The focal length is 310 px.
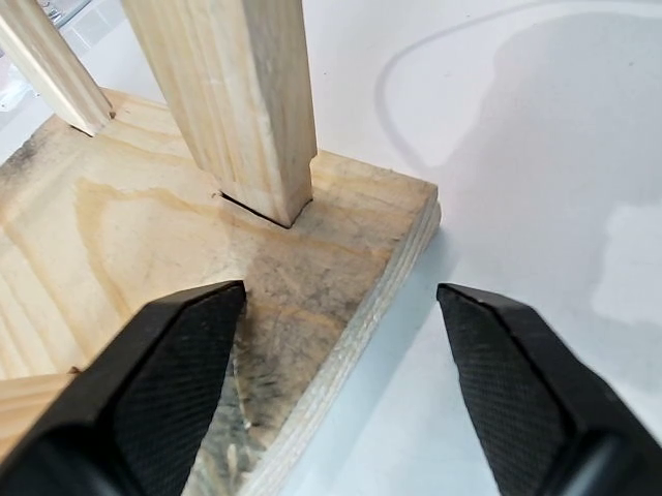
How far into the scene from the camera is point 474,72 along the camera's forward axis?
0.171 metres

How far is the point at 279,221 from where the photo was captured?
0.379 ft

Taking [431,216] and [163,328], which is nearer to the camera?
[163,328]

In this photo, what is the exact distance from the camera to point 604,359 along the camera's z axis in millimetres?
97

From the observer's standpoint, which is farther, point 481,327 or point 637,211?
point 637,211

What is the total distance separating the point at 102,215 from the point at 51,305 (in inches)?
1.67

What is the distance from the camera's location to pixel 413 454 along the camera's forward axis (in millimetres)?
97

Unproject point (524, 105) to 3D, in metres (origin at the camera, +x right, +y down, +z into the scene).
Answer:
(0.091, -0.080, 0.153)

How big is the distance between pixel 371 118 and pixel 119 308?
15.2 centimetres

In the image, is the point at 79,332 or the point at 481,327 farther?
the point at 79,332

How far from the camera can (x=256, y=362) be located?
90 millimetres

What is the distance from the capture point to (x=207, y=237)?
0.387ft

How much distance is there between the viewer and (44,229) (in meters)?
0.146

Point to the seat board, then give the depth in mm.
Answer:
(124, 238), 130 mm

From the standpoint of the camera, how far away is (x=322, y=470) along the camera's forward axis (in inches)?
4.03

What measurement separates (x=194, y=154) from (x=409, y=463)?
133 millimetres

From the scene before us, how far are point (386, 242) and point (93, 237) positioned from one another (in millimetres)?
126

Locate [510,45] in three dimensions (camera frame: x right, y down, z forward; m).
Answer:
(0.096, -0.124, 0.173)
